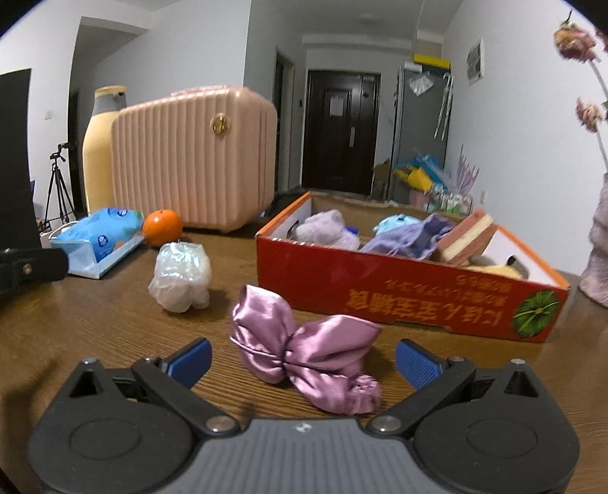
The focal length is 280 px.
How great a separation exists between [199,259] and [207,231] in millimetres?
231

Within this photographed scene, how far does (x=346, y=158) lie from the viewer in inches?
171.90

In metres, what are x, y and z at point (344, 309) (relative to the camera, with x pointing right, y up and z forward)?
(0.036, -0.033, 0.261)

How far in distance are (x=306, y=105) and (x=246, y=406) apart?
487.0 cm

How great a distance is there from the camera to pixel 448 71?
206.7cm

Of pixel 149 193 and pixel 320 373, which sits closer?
pixel 320 373

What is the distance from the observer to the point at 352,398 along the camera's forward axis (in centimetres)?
15.7

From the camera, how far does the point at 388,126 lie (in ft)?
12.974

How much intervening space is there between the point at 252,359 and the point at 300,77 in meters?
4.639

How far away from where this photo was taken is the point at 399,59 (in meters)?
3.327

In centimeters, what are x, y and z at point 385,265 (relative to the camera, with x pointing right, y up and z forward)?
(6.7, 0.8, 23.0)

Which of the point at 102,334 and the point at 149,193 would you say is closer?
the point at 102,334

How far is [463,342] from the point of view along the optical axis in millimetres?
234

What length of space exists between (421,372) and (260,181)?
40.4 cm

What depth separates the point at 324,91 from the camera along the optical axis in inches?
154.20

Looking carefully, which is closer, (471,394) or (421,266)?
(471,394)

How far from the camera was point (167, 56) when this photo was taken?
83.22 inches
